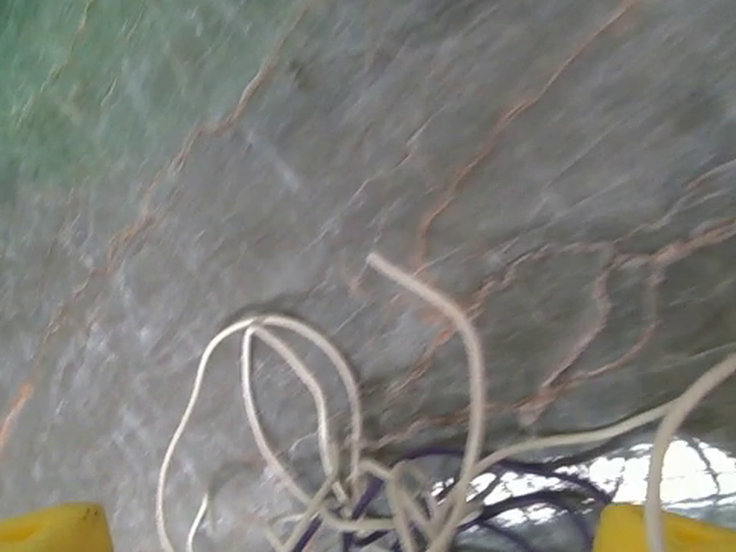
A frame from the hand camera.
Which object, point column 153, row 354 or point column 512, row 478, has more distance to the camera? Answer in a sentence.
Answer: For point column 153, row 354 versus point column 512, row 478, the deeper object is point column 153, row 354.
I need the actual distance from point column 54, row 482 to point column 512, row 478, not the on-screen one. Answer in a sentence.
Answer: The 3D distance between point column 54, row 482 and point column 512, row 478 comes to 0.199 meters.
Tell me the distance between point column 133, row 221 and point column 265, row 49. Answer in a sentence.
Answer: From point column 133, row 221 to point column 265, row 49 it is 0.070 meters.
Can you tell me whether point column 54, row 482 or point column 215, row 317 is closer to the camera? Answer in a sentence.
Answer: Of point column 54, row 482 and point column 215, row 317, the shallower in depth is point column 215, row 317.
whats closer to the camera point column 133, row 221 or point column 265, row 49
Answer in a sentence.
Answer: Of the two, point column 133, row 221 and point column 265, row 49, the one nearest the camera is point column 265, row 49.
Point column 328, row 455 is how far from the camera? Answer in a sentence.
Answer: Looking through the camera, point column 328, row 455 is about 0.157 meters away.
